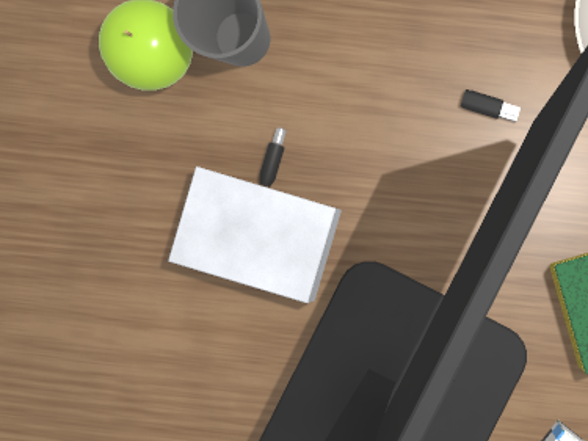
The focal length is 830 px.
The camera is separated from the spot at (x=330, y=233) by 67.3 centimeters.
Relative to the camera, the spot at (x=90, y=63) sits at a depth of 74.3 centimeters.
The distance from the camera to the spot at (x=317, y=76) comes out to 70.8 centimeters.
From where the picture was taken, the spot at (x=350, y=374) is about 68.6 centimeters away.
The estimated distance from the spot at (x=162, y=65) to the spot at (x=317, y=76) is 12.4 centimeters.
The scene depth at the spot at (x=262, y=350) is 71.0 centimeters.
